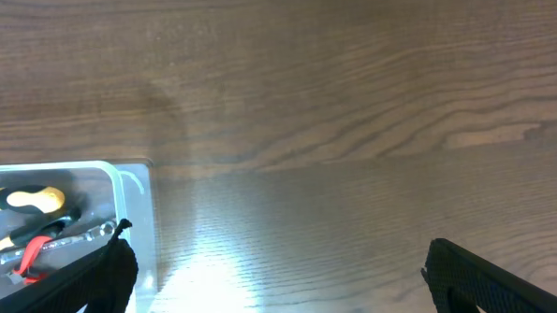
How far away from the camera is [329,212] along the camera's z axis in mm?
360

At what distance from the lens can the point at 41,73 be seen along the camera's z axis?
1.108 ft

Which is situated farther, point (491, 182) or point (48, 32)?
point (491, 182)

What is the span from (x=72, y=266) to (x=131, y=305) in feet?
1.133

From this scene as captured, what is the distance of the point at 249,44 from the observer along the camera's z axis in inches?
13.55

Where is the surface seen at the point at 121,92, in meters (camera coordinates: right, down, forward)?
(-0.179, -0.072, 0.342)

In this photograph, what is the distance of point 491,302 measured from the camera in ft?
0.223

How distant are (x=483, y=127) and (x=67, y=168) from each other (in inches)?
19.28

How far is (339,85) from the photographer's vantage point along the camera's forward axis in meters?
0.351

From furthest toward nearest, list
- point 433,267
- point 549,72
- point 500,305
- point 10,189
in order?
point 549,72 → point 10,189 → point 433,267 → point 500,305

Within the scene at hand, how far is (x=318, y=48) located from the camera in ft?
1.140

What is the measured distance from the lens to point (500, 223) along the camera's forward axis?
369 millimetres

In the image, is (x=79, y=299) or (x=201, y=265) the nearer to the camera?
(x=79, y=299)

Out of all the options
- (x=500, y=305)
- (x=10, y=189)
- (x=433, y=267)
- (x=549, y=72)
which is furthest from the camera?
(x=549, y=72)

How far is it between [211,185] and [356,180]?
17.0 centimetres

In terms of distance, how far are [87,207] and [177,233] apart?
0.107 m

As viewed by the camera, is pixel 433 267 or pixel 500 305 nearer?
pixel 500 305

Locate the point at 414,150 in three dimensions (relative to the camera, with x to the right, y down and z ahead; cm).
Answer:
(16.1, -0.7, 35.9)

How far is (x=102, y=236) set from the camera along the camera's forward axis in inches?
13.84

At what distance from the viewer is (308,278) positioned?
1.195 feet

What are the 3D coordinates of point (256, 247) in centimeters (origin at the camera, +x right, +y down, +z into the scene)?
(-2.6, 10.7, 35.9)

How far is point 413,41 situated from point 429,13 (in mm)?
38

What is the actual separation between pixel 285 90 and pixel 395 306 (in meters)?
0.294
